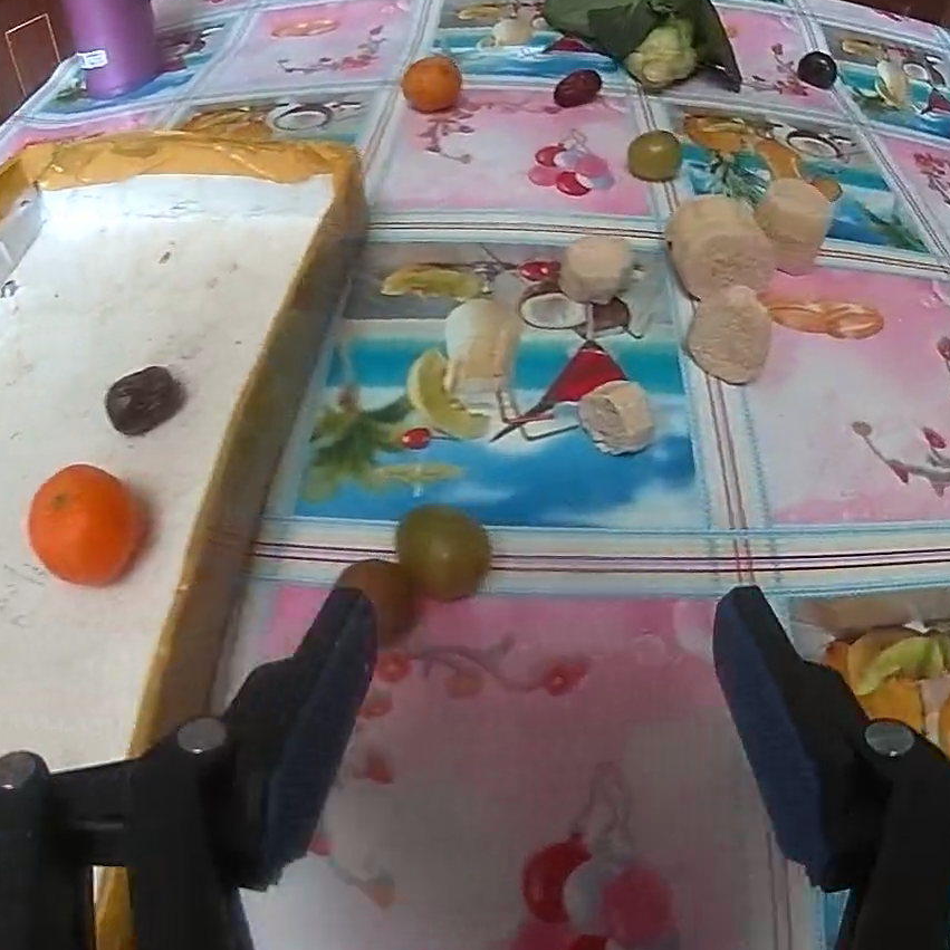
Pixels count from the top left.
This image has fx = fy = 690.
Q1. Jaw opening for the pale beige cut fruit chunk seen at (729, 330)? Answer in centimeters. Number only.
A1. 2.7

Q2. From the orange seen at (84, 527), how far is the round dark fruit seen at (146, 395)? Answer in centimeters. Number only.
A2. 5.6

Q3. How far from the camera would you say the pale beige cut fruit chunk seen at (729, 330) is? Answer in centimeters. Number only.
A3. 21.9

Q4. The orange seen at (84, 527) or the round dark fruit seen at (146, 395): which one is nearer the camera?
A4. orange

